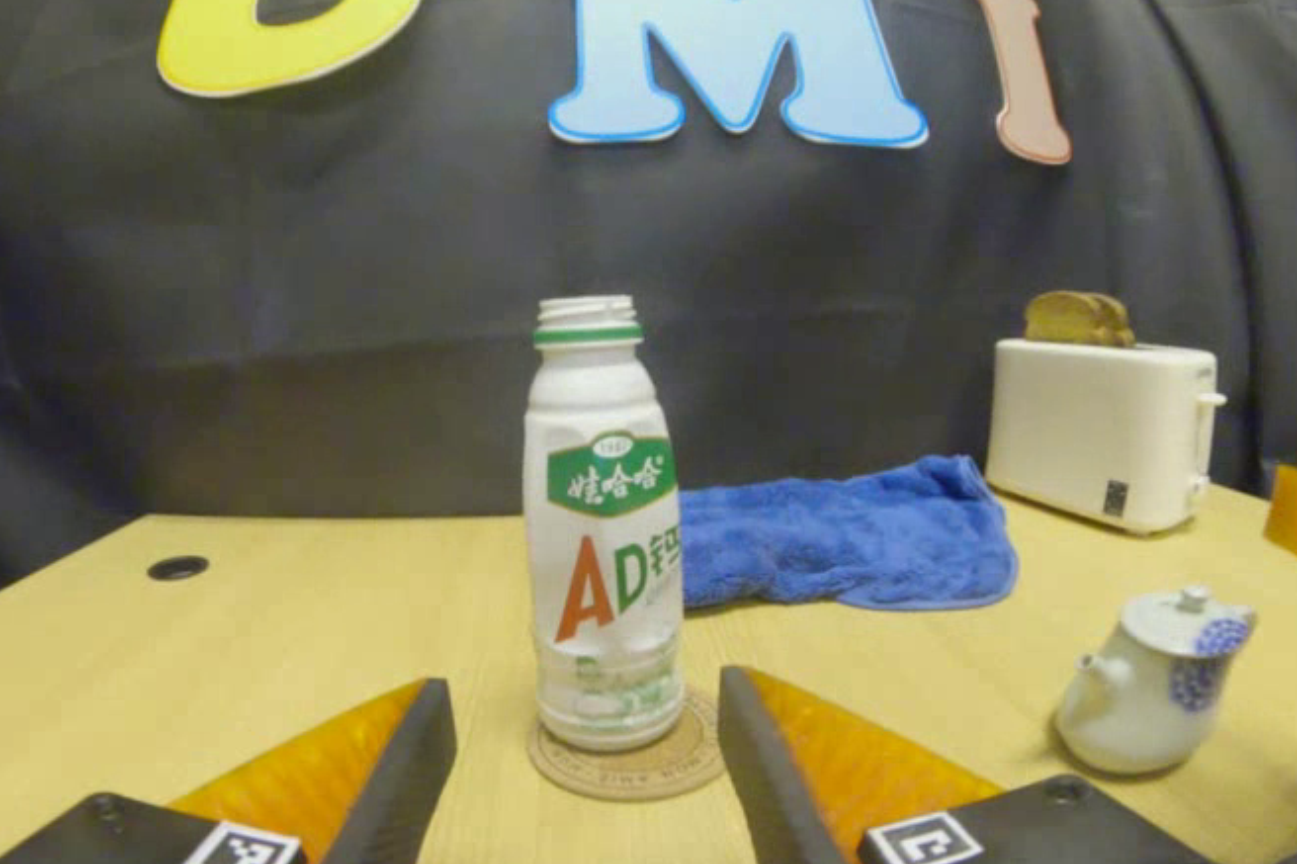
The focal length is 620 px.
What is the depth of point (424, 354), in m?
0.516
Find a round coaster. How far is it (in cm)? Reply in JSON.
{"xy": [677, 762], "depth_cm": 21.6}
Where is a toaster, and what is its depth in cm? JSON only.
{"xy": [1098, 406], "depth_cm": 38.1}
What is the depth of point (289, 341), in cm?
51.0
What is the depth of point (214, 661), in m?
0.306
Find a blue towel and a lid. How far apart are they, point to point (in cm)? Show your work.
Blue towel: pixel (888, 540), depth ≈ 38.4 cm
Lid: pixel (580, 317), depth ≈ 21.2 cm
Gap in the image plane ≈ 26.1 cm
Depth gap = 38.4 - 21.2 = 17.2 cm
Distance = sqrt(gap in the image plane^2 + depth gap^2) = sqrt(26.1^2 + 17.2^2) = 31.3 cm
